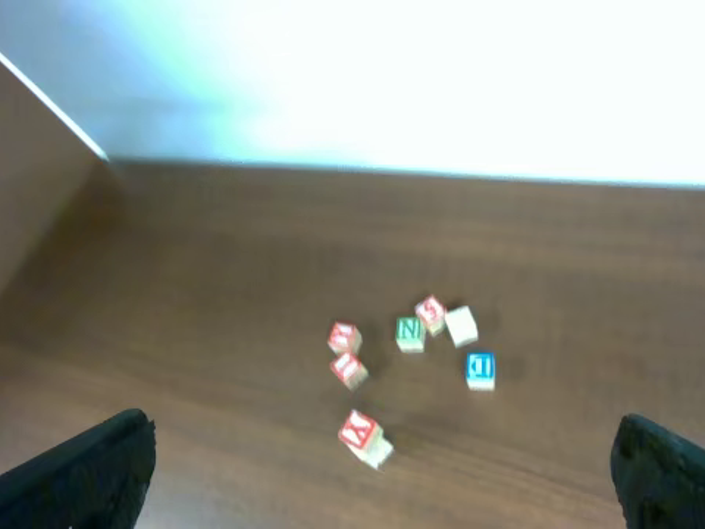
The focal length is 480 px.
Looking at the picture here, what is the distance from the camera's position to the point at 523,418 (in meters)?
0.510

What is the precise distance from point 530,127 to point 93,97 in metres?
0.782

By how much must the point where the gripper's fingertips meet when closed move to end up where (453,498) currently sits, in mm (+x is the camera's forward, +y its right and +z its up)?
(395, 100, -210)

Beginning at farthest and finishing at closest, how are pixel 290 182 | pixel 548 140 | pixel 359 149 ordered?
1. pixel 290 182
2. pixel 359 149
3. pixel 548 140

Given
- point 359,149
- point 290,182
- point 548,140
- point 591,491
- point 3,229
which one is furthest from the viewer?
point 3,229

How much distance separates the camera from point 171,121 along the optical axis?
88.1 centimetres

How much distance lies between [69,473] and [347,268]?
24.67 inches

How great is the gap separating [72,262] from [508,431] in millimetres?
808

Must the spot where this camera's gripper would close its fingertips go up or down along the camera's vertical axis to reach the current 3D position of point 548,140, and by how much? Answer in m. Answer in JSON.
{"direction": "up", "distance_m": 0.201}

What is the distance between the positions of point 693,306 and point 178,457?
0.647 meters

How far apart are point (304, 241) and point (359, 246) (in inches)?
3.68

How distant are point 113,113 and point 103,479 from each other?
0.994 metres

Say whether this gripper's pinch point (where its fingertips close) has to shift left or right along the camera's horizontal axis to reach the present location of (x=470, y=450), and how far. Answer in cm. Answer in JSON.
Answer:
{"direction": "right", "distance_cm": 12.3}

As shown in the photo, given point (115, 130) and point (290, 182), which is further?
point (115, 130)

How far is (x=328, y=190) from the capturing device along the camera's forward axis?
802 mm

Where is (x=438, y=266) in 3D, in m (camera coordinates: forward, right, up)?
(0.652, 0.119, -0.003)

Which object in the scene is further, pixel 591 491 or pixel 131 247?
pixel 131 247

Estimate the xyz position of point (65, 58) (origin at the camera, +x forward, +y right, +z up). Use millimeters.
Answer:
(830, -486, 350)

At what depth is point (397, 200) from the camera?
0.743m

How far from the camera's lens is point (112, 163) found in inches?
41.37

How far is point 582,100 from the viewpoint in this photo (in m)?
0.553

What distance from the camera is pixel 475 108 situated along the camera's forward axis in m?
0.619

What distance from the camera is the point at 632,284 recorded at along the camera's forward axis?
0.554 metres

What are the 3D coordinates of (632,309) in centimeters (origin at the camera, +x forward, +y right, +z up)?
(53.7, 32.8, -5.2)

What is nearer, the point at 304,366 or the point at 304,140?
the point at 304,366

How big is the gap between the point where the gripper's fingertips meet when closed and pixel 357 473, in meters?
0.483

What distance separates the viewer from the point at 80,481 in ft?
0.247
